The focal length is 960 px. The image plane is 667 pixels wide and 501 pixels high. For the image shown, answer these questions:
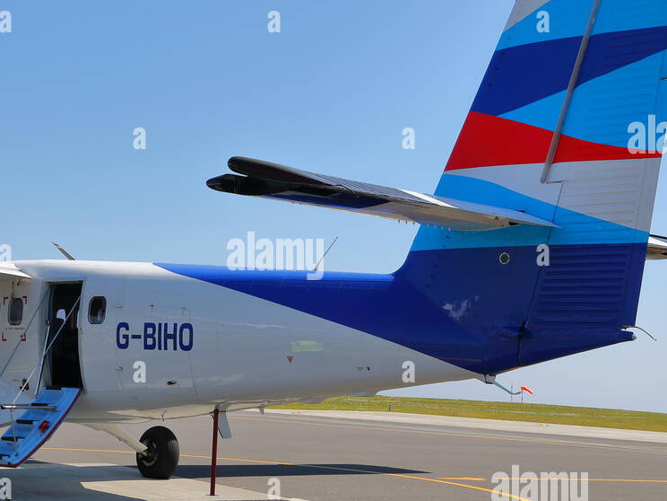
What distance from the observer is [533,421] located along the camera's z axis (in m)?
48.8

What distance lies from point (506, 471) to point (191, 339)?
10.1m

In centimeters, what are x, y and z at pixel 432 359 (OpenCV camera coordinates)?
(120, 133, 1177)

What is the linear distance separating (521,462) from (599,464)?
197 centimetres

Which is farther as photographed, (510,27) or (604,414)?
(604,414)

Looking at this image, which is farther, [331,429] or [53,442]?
[331,429]

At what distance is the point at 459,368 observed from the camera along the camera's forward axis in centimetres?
1160

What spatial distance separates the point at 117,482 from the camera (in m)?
16.4

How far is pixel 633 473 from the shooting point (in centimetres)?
2188

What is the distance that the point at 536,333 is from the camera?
11.2m

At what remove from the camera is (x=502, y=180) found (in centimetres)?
1200

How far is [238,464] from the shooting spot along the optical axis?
20.4 meters

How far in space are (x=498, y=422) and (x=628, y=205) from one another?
36.7 m

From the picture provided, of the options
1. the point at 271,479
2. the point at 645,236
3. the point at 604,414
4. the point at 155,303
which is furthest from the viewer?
the point at 604,414

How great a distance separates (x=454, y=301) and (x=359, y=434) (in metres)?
21.4

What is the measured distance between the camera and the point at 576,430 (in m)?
41.4

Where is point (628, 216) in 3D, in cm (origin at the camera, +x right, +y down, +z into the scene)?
(325, -36, 1091)

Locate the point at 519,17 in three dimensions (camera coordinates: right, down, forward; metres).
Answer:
(2.33, -2.92, 12.43)

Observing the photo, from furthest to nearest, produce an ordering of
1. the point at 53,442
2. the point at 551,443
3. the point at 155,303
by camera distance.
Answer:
the point at 551,443
the point at 53,442
the point at 155,303

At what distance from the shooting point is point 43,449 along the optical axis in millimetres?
22492

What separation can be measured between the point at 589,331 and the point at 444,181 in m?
2.92

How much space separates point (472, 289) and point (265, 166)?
4100mm

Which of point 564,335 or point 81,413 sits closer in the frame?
point 564,335
